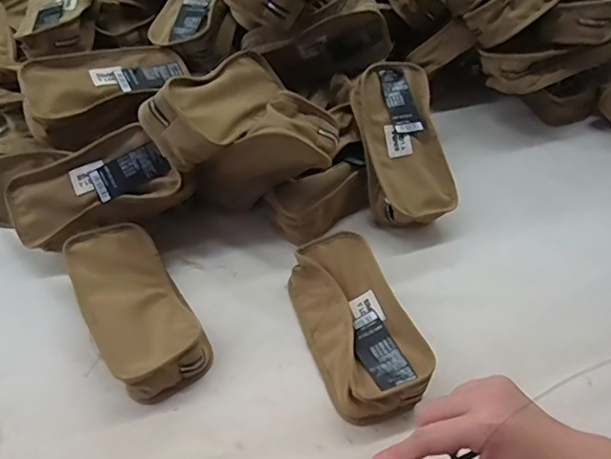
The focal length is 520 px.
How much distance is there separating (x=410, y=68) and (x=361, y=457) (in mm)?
439

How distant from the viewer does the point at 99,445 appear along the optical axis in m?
0.451

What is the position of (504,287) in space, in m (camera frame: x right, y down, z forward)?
(0.213, 0.062, 0.563)

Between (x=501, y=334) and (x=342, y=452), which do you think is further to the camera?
(x=501, y=334)

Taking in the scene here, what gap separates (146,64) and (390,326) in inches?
17.17

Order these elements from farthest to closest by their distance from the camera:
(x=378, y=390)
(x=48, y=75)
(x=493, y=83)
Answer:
1. (x=493, y=83)
2. (x=48, y=75)
3. (x=378, y=390)

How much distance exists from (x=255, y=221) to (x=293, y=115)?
161 millimetres

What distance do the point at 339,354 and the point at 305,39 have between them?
0.408m

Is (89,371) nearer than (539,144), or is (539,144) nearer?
(89,371)

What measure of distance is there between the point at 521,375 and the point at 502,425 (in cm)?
19.3

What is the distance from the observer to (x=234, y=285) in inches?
22.45

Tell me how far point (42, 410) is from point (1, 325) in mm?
114

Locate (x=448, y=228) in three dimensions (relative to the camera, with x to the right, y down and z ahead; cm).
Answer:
(16.8, -0.1, 61.5)

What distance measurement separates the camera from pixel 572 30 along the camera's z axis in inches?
26.00

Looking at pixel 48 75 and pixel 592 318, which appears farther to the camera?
pixel 48 75

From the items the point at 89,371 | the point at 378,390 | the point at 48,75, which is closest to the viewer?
the point at 378,390

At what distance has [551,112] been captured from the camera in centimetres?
78.6

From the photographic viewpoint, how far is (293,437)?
453mm

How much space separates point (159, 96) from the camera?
513 mm

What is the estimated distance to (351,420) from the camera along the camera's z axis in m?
0.462

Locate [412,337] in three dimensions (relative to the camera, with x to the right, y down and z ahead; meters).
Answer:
(0.095, 0.096, 0.465)

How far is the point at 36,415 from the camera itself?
0.471 meters

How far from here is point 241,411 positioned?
1.545ft
